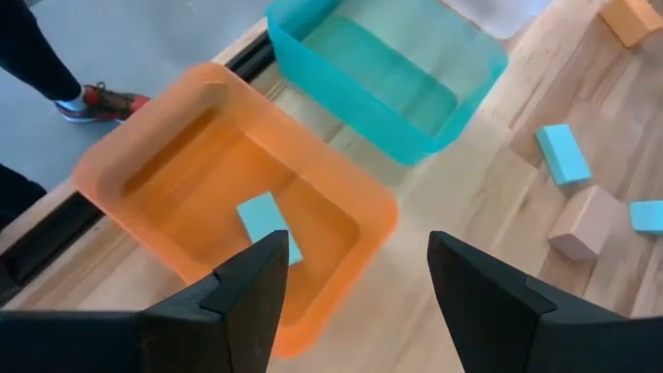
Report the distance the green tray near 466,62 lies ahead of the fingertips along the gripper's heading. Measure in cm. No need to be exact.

Around 26 centimeters

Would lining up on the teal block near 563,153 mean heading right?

Yes

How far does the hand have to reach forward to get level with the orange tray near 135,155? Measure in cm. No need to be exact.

Around 15 centimeters

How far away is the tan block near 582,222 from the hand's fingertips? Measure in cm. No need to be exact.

Around 27 centimeters

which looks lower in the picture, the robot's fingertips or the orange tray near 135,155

The robot's fingertips

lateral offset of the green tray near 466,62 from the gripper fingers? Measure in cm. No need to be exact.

Right 12 centimeters

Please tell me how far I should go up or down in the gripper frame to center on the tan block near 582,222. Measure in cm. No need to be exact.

Down 7 centimeters

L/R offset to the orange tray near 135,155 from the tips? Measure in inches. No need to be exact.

Left 6 inches

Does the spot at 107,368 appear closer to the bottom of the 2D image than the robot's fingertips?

Yes

